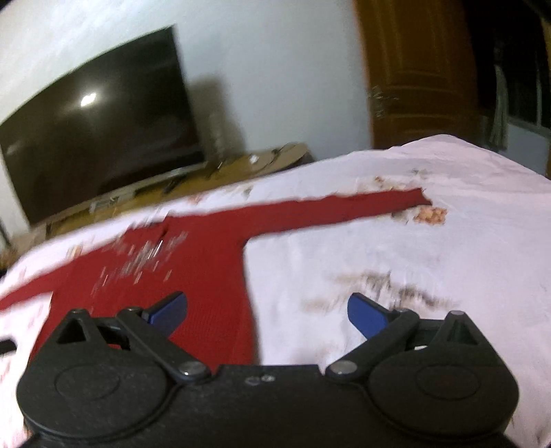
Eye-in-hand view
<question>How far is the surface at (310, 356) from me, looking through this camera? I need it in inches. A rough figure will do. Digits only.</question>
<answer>10</answer>
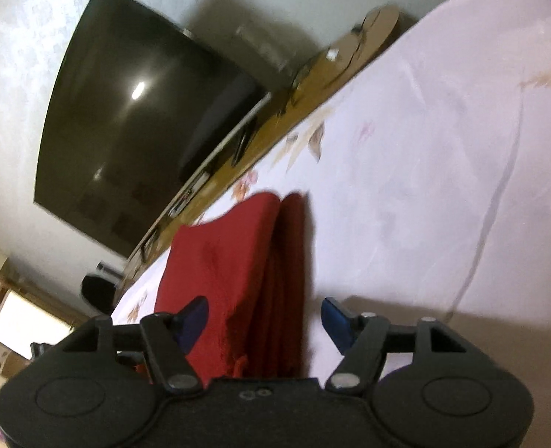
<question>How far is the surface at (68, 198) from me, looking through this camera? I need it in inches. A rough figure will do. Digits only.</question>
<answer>42</answer>
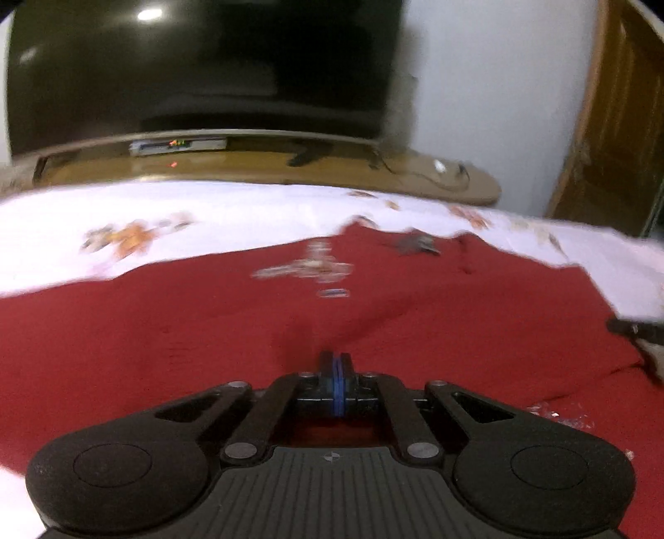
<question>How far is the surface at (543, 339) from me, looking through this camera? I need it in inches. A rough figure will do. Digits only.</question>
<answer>7</answer>
